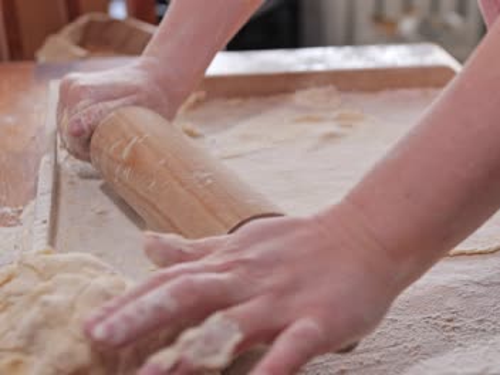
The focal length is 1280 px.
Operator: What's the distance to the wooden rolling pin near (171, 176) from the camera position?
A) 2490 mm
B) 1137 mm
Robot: B
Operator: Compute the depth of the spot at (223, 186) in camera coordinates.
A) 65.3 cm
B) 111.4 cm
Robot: B
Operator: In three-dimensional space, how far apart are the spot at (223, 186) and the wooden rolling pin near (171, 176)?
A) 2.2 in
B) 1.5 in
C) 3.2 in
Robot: A
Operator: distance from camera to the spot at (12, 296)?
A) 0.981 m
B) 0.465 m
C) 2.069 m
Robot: A
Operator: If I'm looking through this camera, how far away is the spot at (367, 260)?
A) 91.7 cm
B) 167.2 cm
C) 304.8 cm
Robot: A
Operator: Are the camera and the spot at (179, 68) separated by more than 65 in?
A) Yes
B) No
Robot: B
